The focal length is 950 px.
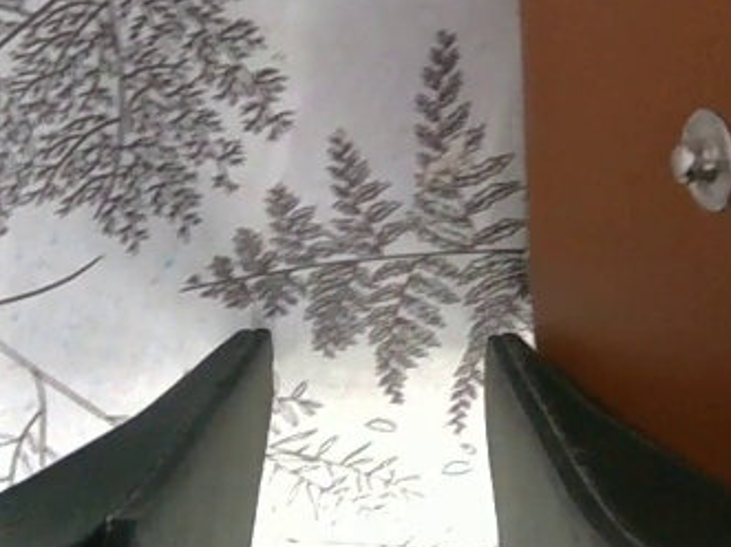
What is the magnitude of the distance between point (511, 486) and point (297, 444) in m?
0.050

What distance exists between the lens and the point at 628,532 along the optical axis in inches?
2.91

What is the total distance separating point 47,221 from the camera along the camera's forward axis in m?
0.139

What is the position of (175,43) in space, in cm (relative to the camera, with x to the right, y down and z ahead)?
(-2.6, -3.1, 12.9)

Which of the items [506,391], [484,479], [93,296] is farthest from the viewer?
[484,479]

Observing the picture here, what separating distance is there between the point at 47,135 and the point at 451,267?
0.063 meters

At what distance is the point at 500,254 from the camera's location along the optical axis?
0.149 m

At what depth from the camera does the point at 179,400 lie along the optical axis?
11.2 centimetres

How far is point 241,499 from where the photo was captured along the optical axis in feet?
0.405

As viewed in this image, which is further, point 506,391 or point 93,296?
point 93,296

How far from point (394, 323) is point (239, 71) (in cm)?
4.7

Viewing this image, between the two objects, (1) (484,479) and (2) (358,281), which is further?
(1) (484,479)

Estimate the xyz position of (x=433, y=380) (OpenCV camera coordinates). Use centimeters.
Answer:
(1.2, 1.8, 15.9)

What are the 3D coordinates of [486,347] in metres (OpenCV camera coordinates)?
(0.018, 0.011, 0.143)

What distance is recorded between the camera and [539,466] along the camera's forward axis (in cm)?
9.8

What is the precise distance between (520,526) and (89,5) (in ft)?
0.284

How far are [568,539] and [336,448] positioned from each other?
0.267 feet

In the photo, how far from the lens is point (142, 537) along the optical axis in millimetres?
75

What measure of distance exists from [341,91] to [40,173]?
0.044 metres

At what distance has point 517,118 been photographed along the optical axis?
139 mm

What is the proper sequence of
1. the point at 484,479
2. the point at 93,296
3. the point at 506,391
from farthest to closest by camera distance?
1. the point at 484,479
2. the point at 93,296
3. the point at 506,391

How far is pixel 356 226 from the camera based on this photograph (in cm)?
14.4
